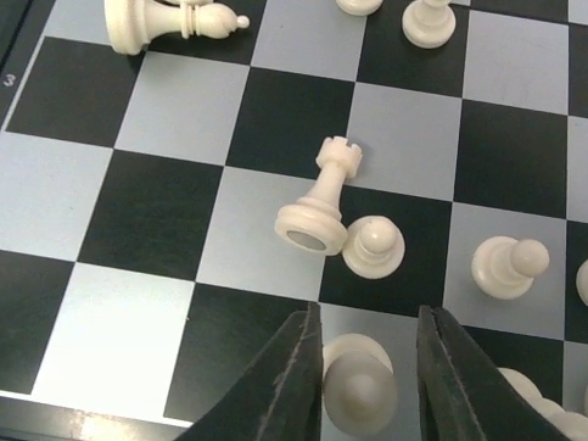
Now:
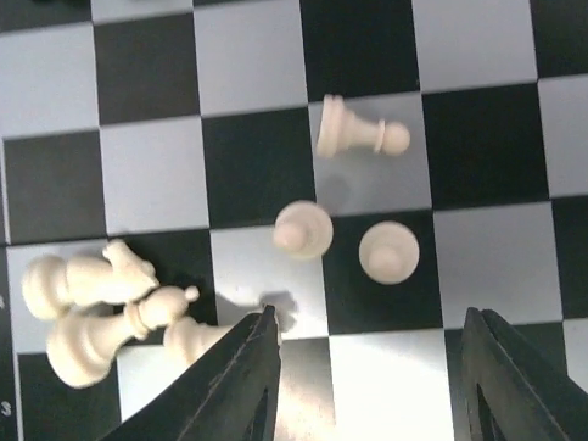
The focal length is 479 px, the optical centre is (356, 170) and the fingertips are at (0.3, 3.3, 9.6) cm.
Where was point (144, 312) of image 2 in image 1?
[197, 14]
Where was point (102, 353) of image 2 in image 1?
[148, 30]
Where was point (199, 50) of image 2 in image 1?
out of view
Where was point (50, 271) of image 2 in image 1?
out of view
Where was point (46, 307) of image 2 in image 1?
out of view
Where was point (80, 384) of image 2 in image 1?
[119, 46]
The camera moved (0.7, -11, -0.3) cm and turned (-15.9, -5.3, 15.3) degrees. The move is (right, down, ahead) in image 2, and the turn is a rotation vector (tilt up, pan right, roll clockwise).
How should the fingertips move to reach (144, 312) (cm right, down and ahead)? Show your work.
Same point in image 1: (197, 14)
Lens distortion: small
Corrected for the turn = (197, 14) rotated by (15.9, 5.3, -15.3) degrees = (171, -93)
Parallax in y = -93 - 312 = -405 px
Pixels from centre = -93 - 170 = -263 px
Depth = (focal length * move down - pixels from centre * move ahead) / parallax = (479 * (-11) - (-263) * (-0.3)) / (-405) = (-5269 - 78.9) / (-405) = -5347.9 / (-405) = 13.2 cm
Right of the camera = (x - centre x) * depth / focal length = (144 - 356) * 13.2 / 479 = -5.8 cm
Down from the camera = (y - centre y) * depth / focal length = (312 - 170) * 13.2 / 479 = 3.9 cm
From the fingertips = (right, down, depth) - fingertips = (-5.8, 3.9, 13.2) - (0.3, 3.3, 9.6) = (-6.1, 0.6, 3.6) cm
Is that point where the fingertips would close? no
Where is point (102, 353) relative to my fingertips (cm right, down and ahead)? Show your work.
Same point in image 1: (148, 30)
Lens distortion: small
Corrected for the turn = (148, 30) rotated by (15.9, 5.3, -15.3) degrees = (129, -58)
Parallax in y = -58 - 353 = -411 px
Pixels from centre = -58 - 170 = -228 px
Depth = (focal length * move down - pixels from centre * move ahead) / parallax = (479 * (-11) - (-228) * (-0.3)) / (-411) = (-5269 - 68.4) / (-411) = -5337.4 / (-411) = 13.0 cm
Right of the camera = (x - centre x) * depth / focal length = (102 - 356) * 13.0 / 479 = -6.9 cm
Down from the camera = (y - centre y) * depth / focal length = (353 - 170) * 13.0 / 479 = 5.0 cm
From the fingertips = (right, down, depth) - fingertips = (-6.9, 5.0, 13.0) - (0.3, 3.3, 9.6) = (-7.2, 1.7, 3.4) cm
Is that point where the fingertips would close? no
